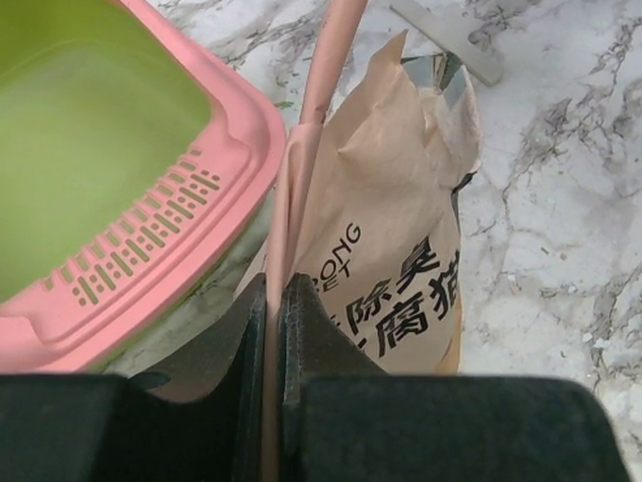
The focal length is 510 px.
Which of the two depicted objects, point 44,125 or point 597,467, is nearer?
point 597,467

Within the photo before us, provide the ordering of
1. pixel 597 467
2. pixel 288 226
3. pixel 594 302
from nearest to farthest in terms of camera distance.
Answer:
pixel 597 467 < pixel 288 226 < pixel 594 302

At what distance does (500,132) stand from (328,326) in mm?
421

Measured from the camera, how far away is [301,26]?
53.9 cm

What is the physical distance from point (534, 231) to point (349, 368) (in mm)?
387

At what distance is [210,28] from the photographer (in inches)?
21.39

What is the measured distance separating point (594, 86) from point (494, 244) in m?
0.21

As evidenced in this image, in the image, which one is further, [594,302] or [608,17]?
[608,17]

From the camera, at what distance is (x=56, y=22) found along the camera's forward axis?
499 millimetres

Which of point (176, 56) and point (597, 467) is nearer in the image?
point (597, 467)

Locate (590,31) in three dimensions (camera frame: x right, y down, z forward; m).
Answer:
(0.278, -0.216, 0.523)

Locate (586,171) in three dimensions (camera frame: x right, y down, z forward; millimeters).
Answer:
(233, -61, 450)

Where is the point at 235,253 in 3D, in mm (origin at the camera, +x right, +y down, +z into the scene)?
(-72, 10, 425)

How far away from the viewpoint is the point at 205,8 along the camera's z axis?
557 mm

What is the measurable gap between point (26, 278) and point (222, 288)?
16.5cm

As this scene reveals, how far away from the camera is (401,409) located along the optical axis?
33 millimetres

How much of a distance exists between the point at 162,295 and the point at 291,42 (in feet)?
1.08

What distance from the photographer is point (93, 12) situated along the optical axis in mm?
478

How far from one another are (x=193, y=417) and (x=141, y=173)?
1.467ft

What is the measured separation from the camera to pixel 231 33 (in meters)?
0.54

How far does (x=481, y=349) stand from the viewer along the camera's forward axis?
386mm

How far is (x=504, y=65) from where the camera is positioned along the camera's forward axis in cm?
50.6

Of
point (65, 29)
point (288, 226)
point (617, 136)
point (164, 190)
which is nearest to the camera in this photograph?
point (288, 226)
